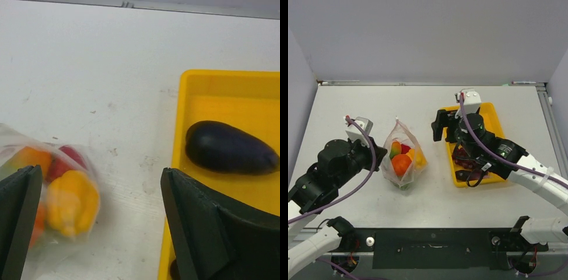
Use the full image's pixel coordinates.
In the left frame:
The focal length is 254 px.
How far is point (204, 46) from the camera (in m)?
0.51
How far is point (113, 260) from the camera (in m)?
0.40
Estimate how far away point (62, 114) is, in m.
0.53
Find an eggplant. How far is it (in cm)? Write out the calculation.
Location: (231, 149)
Opposite edges: (186, 142), (279, 156)
Size in pixels = sqrt((279 - 186)^2 + (156 - 142)^2) = 94 px
Actual size: about 13.1 cm
Depth = focal length * actual size / size in pixels = 254 * 13.1 / 94 = 35.4 cm
